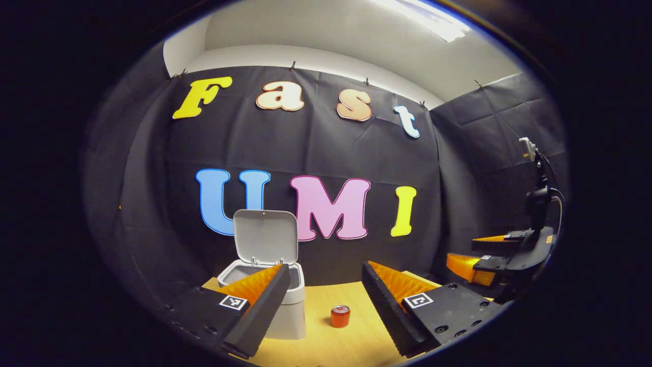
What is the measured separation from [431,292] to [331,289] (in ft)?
2.583

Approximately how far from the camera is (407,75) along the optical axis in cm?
130.7

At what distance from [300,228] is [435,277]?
1.009 metres

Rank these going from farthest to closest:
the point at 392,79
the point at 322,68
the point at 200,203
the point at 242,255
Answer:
the point at 392,79, the point at 322,68, the point at 200,203, the point at 242,255

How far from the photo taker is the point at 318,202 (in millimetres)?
680

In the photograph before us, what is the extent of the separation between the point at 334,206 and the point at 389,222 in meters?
0.311

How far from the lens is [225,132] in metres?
0.585

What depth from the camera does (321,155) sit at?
2.274 ft

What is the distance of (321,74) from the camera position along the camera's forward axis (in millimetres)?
722

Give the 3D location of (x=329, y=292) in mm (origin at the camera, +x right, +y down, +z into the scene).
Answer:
(15, 572, 642)

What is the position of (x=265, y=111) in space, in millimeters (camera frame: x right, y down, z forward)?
(-281, -402, 636)

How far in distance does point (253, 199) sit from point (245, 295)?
1.948ft

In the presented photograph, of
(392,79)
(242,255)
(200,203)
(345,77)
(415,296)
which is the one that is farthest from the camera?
(392,79)

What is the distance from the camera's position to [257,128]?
0.629 meters

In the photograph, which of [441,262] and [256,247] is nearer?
[256,247]

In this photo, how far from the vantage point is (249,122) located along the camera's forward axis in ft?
2.033

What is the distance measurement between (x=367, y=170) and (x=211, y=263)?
928 mm

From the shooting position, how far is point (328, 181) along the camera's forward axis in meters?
0.696

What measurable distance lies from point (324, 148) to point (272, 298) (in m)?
0.676

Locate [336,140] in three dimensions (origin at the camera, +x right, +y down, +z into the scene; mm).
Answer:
(47, -247, 710)

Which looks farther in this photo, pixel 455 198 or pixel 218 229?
pixel 455 198

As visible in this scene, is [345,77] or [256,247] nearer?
[256,247]

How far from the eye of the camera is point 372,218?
2.425 feet
